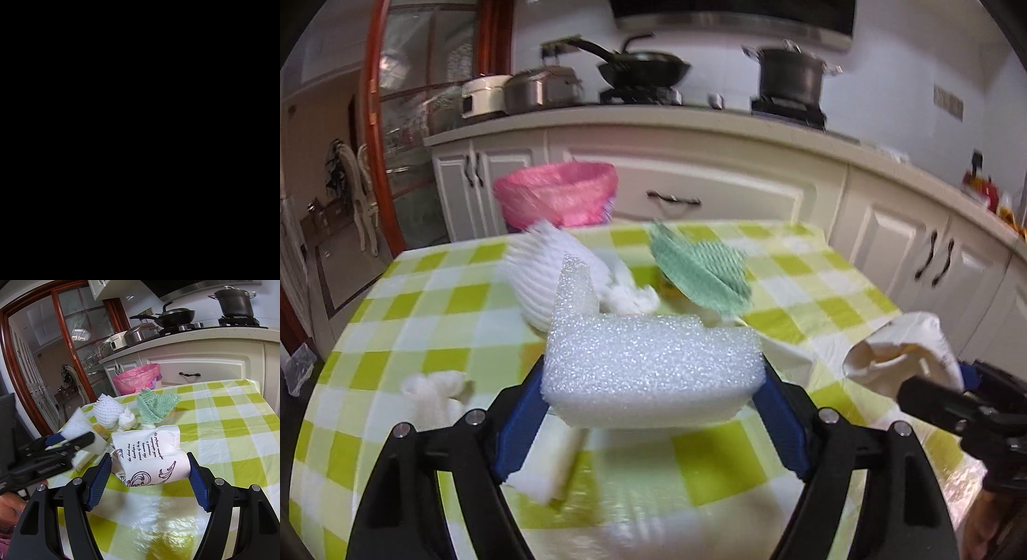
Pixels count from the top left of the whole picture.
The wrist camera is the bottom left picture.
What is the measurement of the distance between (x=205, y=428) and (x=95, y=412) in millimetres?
288

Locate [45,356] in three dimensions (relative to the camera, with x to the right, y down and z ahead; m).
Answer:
(-3.874, -2.544, 3.883)

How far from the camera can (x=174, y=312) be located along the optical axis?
2.056ft

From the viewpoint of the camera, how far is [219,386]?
0.384 metres

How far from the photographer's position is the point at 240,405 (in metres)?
0.270

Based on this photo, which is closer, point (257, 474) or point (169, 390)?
point (257, 474)

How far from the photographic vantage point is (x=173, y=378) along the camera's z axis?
713 mm

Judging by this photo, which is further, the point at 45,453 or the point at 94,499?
the point at 45,453

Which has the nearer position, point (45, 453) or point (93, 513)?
point (45, 453)

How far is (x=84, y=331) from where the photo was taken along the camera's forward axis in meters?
1.303

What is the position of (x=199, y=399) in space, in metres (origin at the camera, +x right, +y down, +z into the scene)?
(0.173, -0.060, 0.358)

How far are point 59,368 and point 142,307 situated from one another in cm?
479.2

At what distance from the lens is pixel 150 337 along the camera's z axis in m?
1.095

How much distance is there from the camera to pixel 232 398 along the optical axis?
1.009ft

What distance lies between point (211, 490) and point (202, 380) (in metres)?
0.597

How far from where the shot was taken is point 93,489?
74 millimetres

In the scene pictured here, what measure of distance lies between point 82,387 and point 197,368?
2.602 m
